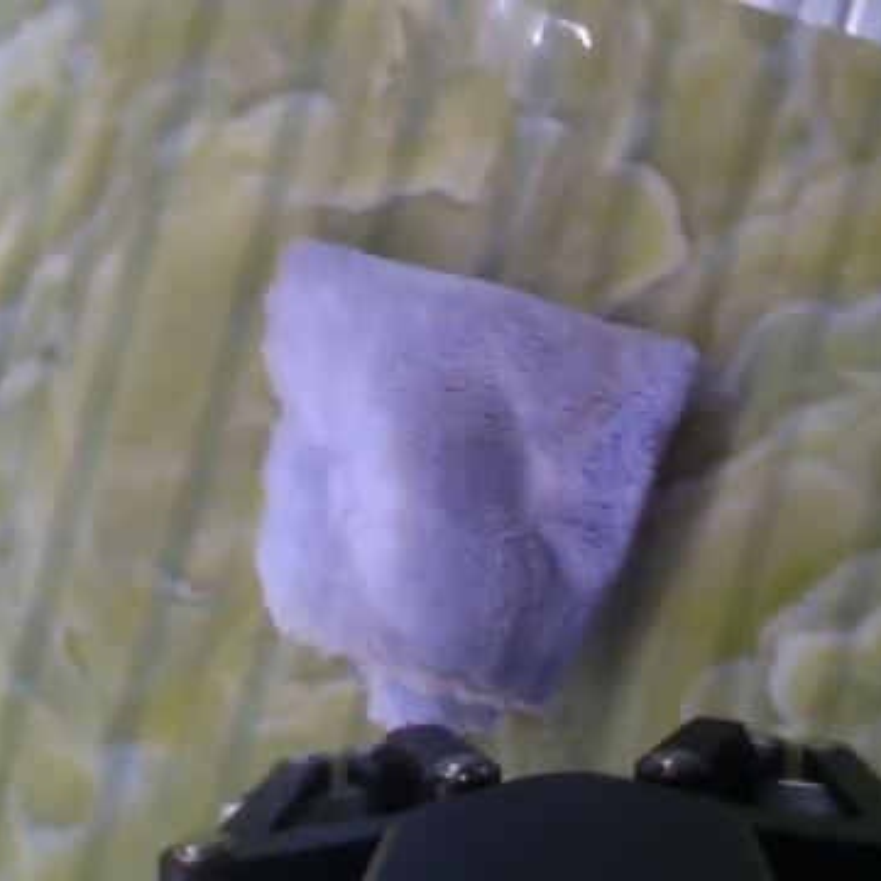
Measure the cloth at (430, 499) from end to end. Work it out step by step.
Physical size ≈ 14.8 cm
Endpoints: (367, 709), (496, 286)
Apparent size = √((496 - 367)² + (709 - 286)²) = 442 px
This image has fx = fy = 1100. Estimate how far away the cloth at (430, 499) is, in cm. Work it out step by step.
Distance = focal length · physical size / apparent size = 1100 · 14.8 / 442 = 36.8 cm
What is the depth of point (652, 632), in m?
0.40
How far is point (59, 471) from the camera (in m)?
0.39
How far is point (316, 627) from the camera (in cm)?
35.7
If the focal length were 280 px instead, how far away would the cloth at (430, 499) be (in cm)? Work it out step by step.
Distance = focal length · physical size / apparent size = 280 · 14.8 / 442 = 9.4 cm
